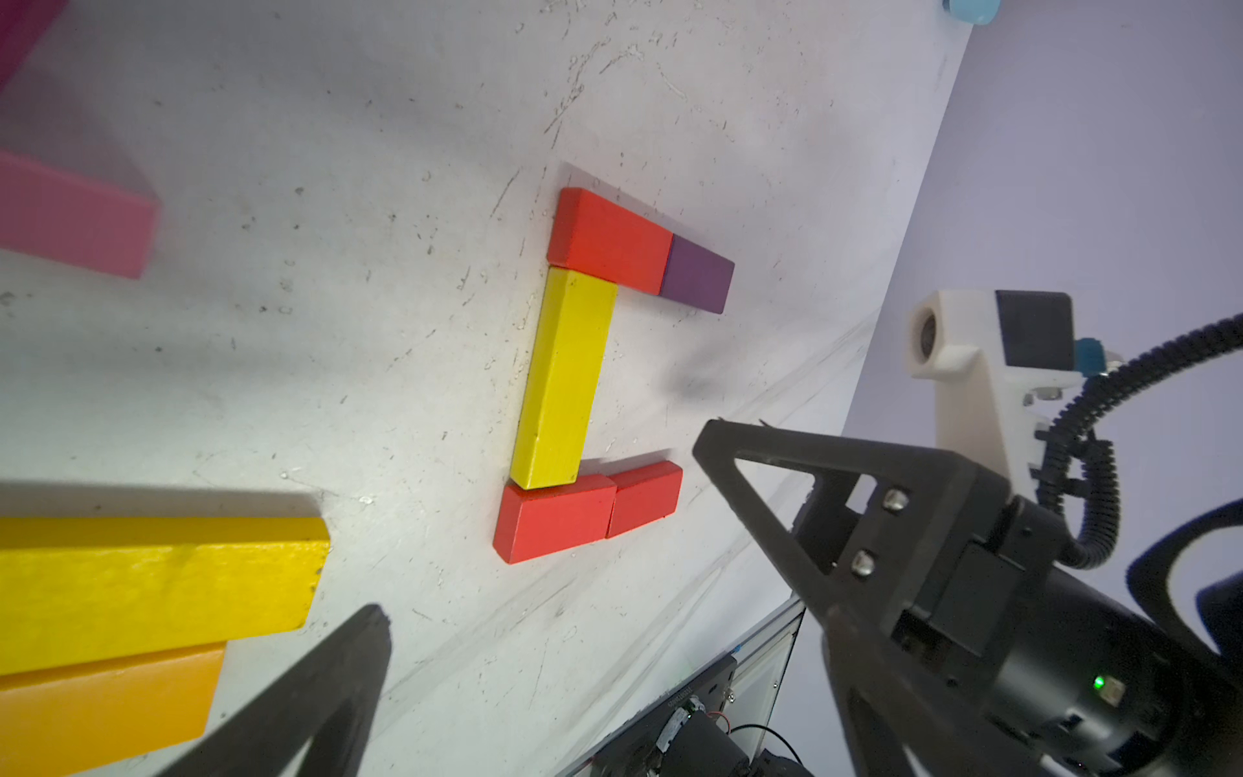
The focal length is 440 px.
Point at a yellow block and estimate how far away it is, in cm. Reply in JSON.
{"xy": [576, 314], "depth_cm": 18.2}
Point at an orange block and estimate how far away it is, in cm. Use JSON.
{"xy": [606, 244], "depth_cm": 18.3}
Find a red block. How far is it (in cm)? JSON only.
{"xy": [554, 519], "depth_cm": 20.5}
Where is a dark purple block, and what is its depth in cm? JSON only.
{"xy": [696, 270], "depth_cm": 23.0}
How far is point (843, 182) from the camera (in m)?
0.352
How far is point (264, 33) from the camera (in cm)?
10.8
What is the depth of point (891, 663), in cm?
7.6
